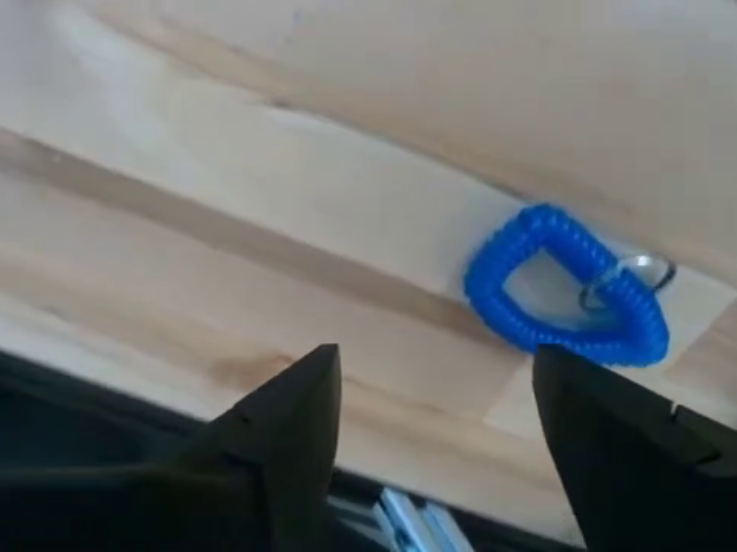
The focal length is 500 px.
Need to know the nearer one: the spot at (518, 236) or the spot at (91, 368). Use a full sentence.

The nearer to the camera, of the spot at (518, 236) and the spot at (91, 368), is the spot at (518, 236).

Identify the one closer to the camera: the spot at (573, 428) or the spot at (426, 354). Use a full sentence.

Of the spot at (573, 428) and the spot at (426, 354), the one in front from the camera's view is the spot at (573, 428).

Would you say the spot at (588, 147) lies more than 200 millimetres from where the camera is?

no

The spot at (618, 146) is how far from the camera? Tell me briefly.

The spot at (618, 146) is at a depth of 112 millimetres.

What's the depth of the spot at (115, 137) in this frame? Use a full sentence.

From where the picture was taken, the spot at (115, 137) is about 137 millimetres away.

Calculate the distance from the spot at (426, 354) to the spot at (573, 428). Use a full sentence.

The straight-line distance between the spot at (426, 354) and the spot at (573, 428) is 78 millimetres.

